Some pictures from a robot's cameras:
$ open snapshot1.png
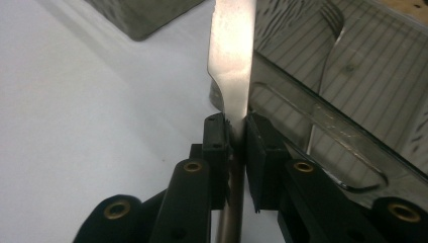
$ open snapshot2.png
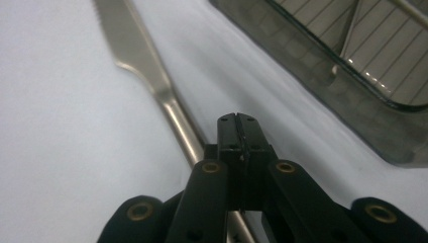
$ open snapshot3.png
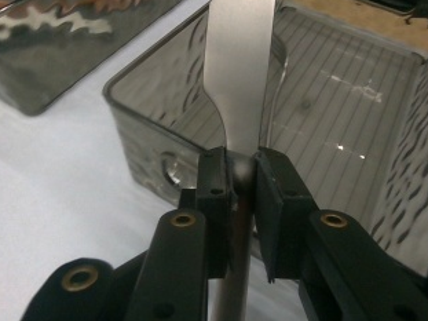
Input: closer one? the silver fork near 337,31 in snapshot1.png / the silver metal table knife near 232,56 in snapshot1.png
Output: Looks like the silver metal table knife.
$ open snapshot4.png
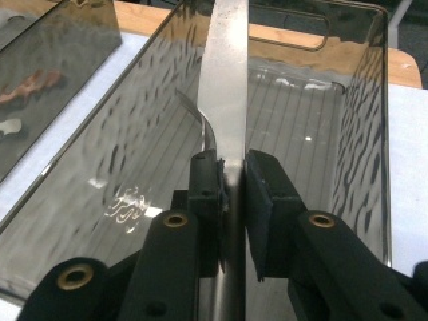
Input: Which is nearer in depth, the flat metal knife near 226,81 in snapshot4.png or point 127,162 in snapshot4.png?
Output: That's the flat metal knife near 226,81 in snapshot4.png.
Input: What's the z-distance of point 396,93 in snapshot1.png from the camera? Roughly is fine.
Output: Roughly 0.21 m from the viewpoint.
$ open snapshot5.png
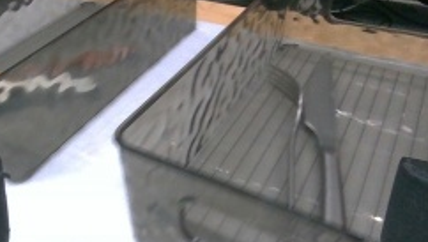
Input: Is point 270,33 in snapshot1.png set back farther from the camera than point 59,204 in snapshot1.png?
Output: yes
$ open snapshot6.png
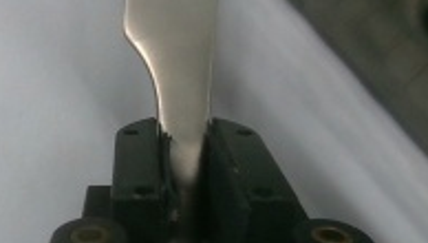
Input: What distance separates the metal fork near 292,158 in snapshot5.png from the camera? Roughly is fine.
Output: About 0.26 m.
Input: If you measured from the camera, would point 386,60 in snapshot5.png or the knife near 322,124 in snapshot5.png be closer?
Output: The knife near 322,124 in snapshot5.png is the nearer one.
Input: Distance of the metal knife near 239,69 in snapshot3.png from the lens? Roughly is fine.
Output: It's roughly 0.10 m from the lens.
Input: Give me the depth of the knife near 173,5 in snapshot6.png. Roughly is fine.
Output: About 0.10 m from the camera.
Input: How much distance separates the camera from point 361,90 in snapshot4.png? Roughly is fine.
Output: Close to 0.22 m.
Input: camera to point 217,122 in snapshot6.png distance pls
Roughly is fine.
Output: Its depth is about 0.10 m.
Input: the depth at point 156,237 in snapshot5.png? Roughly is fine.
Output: Somewhere near 0.18 m.
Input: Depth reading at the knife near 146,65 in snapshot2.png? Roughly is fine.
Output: Roughly 0.12 m.
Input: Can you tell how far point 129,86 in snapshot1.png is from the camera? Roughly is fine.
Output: Depth: 0.18 m.
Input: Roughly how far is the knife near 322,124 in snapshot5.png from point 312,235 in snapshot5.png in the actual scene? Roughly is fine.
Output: roughly 0.17 m
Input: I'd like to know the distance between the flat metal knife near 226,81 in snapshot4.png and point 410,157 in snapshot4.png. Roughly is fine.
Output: Roughly 0.21 m.
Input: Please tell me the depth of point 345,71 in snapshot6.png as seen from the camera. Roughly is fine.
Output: About 0.14 m.
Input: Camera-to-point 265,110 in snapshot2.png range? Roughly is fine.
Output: 0.12 m, roughly.
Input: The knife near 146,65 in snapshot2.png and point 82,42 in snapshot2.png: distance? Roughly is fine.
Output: Around 0.04 m.
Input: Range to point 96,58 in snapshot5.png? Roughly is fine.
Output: Its depth is about 0.27 m.
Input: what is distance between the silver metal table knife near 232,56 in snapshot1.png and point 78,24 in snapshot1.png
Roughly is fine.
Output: My estimate is 0.19 m.
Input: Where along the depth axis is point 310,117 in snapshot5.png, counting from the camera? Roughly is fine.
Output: Its depth is about 0.30 m.
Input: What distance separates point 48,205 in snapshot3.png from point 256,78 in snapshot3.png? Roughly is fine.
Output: Approximately 0.15 m.
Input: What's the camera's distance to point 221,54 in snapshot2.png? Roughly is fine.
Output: Maybe 0.12 m.
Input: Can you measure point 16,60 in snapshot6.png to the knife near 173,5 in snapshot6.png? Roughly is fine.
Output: Approximately 0.05 m.
